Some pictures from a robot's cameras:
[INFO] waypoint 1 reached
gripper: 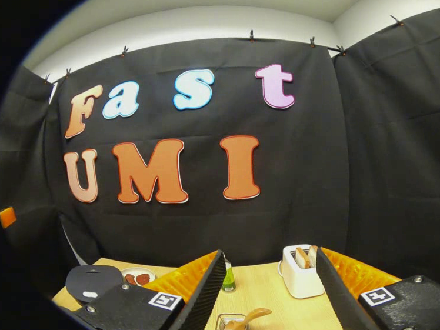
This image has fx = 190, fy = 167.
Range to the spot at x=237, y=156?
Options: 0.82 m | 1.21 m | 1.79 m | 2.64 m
0.82 m
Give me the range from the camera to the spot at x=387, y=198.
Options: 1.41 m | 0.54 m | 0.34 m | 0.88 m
0.54 m
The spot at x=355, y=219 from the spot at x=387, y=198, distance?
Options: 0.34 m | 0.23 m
0.23 m
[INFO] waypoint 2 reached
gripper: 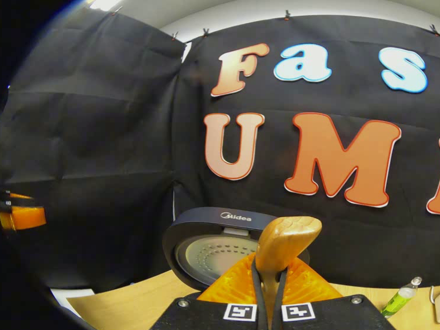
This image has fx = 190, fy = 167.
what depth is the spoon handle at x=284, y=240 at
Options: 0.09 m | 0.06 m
0.09 m
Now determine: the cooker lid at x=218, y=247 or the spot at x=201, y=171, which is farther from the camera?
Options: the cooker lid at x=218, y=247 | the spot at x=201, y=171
the spot at x=201, y=171
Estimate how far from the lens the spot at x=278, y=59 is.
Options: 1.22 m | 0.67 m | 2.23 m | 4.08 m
0.67 m
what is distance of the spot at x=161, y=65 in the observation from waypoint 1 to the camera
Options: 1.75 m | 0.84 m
0.84 m
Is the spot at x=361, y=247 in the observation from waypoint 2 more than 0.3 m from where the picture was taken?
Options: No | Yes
Yes
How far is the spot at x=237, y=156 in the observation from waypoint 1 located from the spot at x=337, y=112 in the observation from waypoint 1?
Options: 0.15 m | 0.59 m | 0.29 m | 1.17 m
0.59 m
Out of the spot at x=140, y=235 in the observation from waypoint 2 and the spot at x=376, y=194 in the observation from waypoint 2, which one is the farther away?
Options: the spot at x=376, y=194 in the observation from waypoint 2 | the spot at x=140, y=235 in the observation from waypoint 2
the spot at x=140, y=235 in the observation from waypoint 2
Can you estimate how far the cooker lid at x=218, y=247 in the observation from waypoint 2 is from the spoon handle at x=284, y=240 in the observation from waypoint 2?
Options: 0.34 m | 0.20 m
0.20 m
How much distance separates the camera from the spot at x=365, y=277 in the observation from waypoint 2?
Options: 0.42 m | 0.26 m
0.42 m
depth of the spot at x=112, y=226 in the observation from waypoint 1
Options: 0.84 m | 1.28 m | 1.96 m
0.84 m
